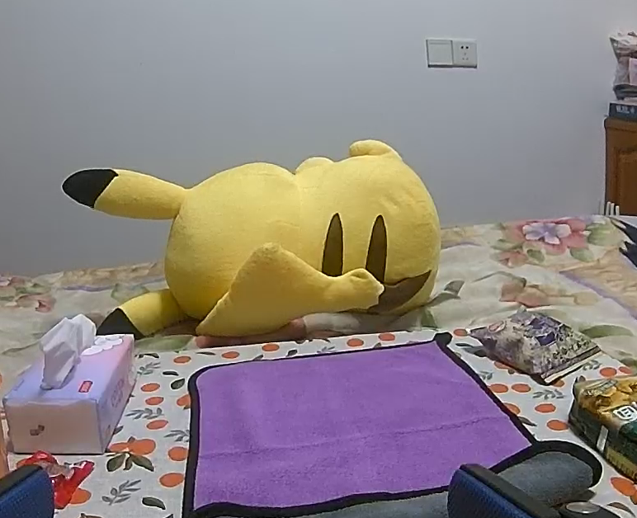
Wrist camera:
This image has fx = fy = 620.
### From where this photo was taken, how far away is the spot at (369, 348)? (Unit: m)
Roughly 0.717 meters.

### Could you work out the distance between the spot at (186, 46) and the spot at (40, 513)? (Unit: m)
Roughly 1.807 meters.

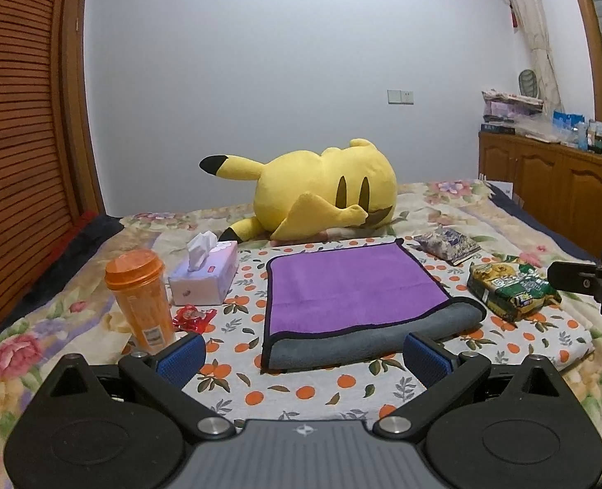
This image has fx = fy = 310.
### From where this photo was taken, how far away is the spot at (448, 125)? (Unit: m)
Roughly 1.758 meters.

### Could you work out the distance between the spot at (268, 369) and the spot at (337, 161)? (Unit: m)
Roughly 0.598 meters.

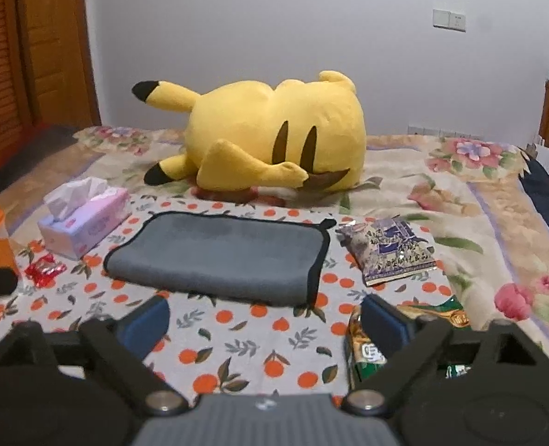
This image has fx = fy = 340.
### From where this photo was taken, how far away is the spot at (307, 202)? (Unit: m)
Roughly 0.689 meters.

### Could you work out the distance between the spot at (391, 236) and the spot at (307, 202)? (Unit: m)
Roughly 0.235 meters.

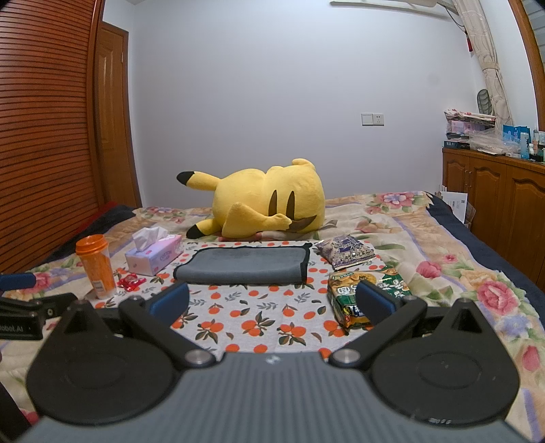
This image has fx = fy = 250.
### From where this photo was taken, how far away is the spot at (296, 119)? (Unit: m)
Roughly 1.734 meters.

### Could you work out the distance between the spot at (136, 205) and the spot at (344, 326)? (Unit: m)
Roughly 2.130 meters.

